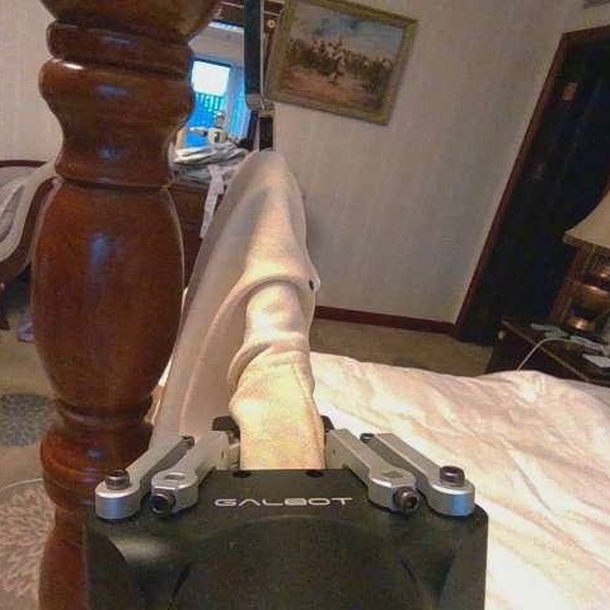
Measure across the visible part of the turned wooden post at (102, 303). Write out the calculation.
Actual size ≈ 7.6 cm
Edges: (32, 301), (180, 307)
Size in the image = √((180 - 32)² + (307 - 301)²) = 148 px
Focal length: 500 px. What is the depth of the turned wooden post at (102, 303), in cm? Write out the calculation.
Depth = focal length × actual size / size in the image = 500 × 7.6 / 148 = 25.7 cm
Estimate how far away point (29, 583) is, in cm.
137.5
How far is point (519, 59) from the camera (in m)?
3.212
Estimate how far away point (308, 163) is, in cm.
331.3
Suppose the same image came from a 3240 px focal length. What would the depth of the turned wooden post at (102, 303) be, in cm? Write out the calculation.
Depth = focal length × actual size / size in the image = 3240 × 7.6 / 148 = 166.4 cm
